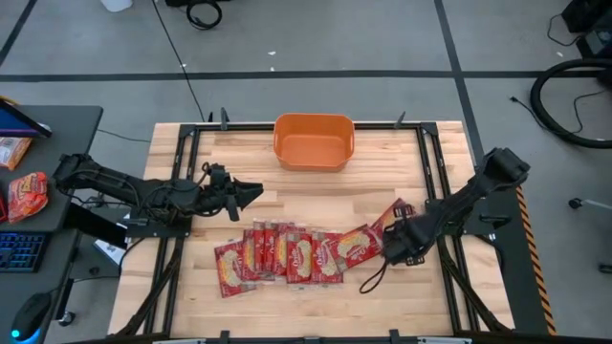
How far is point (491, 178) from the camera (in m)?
0.72
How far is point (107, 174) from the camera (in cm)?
71.8
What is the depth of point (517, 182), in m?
0.66
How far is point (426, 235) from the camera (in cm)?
73.8
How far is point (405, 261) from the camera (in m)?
0.91
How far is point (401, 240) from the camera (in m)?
0.80
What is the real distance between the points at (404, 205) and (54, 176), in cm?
93.4
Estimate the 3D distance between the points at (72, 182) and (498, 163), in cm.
99.6
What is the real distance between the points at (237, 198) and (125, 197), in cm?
34.9
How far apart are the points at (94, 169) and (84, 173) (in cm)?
2.0
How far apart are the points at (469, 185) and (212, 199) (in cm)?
59.6
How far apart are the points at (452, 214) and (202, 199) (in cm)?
59.1
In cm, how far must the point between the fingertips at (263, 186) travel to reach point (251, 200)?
5.1
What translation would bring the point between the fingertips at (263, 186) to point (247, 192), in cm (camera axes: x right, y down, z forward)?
-3.4, 1.2, -4.2
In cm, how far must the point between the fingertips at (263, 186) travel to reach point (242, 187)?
5.6
